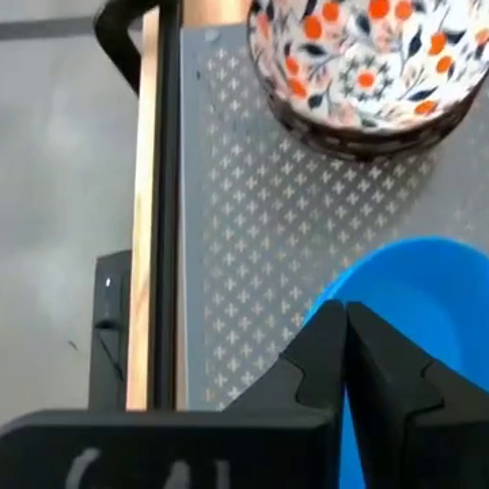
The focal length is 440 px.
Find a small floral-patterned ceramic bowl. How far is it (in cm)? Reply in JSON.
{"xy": [375, 65], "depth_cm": 24.2}
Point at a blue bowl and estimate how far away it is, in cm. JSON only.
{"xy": [425, 280], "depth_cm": 21.5}
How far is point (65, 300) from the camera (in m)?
1.283
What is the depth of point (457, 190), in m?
0.278
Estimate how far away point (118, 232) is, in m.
1.316
